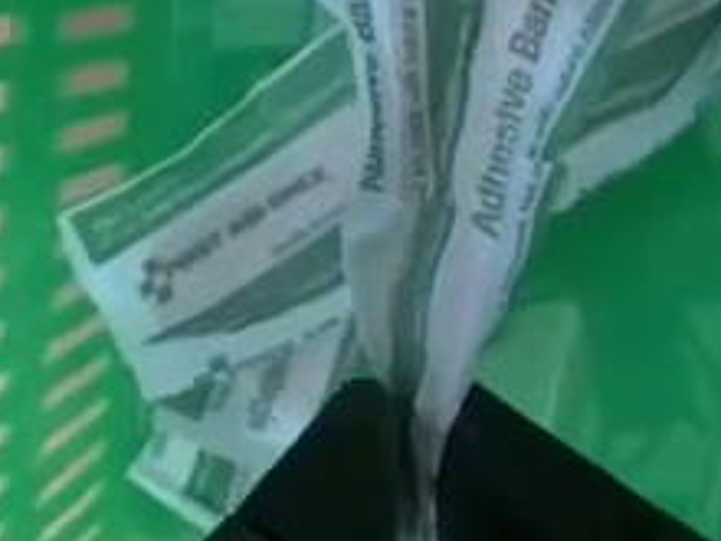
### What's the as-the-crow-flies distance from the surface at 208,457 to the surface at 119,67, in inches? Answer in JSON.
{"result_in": 2.0}

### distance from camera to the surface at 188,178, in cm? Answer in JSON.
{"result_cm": 12.9}

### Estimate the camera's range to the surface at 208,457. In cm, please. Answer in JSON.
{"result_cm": 13.9}

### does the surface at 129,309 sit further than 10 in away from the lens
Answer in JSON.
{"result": false}

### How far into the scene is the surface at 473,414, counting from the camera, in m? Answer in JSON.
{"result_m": 0.096}

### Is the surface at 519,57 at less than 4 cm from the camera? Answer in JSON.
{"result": false}

